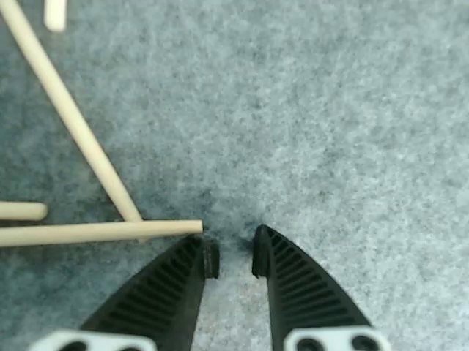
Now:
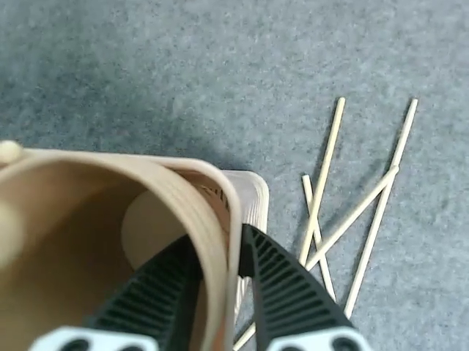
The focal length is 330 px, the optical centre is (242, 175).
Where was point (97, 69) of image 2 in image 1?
out of view
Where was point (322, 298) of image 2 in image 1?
on the gripper
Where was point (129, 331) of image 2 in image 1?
on the gripper
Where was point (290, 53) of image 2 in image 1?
out of view
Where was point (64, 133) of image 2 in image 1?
out of view
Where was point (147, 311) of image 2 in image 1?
on the gripper
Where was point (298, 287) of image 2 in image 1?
on the gripper
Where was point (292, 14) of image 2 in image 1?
out of view
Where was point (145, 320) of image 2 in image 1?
on the gripper
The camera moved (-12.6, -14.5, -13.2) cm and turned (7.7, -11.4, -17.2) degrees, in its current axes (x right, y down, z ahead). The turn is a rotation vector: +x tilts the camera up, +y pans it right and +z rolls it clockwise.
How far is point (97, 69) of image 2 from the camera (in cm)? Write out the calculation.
Match in image 1: out of view, so can't triangulate
Estimated depth ≈ 30.6 cm
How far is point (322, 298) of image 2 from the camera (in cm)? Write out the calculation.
Match in image 1: it moves with the camera, so can't triangulate
Estimated depth ≈ 8.8 cm
